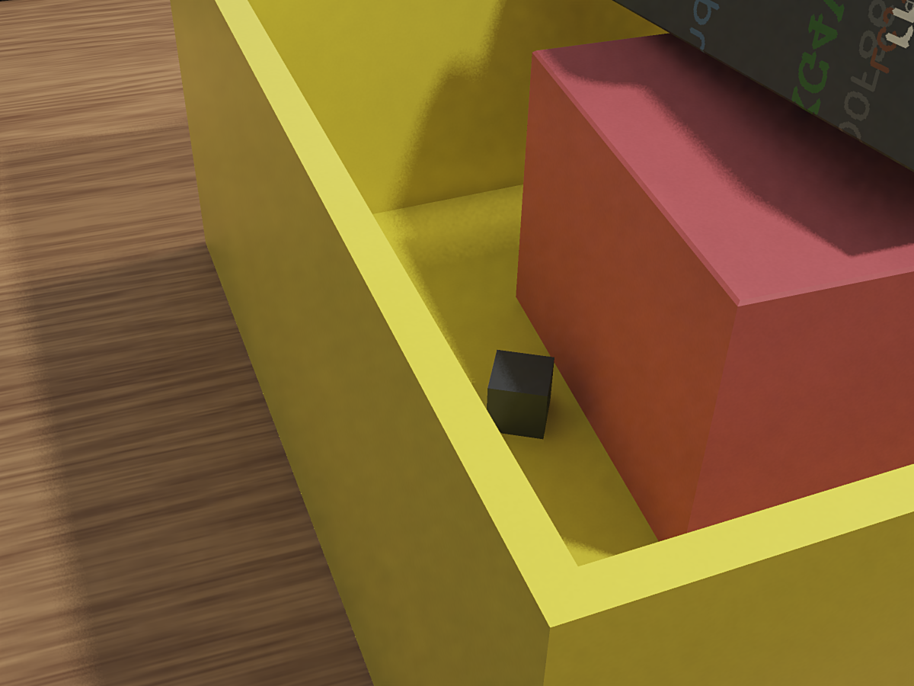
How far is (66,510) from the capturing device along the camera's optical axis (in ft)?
0.995

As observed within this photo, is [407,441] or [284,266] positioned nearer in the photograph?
[407,441]

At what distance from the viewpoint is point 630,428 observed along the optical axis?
298 mm

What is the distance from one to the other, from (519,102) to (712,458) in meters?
0.179

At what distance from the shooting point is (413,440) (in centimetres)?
17.6

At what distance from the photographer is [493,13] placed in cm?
37.3

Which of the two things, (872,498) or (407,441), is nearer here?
(872,498)

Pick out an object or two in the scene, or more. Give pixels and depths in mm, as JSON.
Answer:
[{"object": "box", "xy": [715, 280], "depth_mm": 238}]

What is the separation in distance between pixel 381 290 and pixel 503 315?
18.4cm

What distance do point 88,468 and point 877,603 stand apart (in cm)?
22.1

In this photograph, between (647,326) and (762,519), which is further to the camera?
(647,326)

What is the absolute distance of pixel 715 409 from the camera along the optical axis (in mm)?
250

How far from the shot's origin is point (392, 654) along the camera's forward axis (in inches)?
9.18

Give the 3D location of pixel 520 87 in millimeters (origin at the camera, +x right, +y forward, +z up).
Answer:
(22, 394, 87)

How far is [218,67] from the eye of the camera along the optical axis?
0.278 metres

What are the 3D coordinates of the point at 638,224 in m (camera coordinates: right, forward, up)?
(0.042, 0.269, 0.028)

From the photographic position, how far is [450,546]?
0.554ft

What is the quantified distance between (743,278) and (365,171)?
0.606 feet
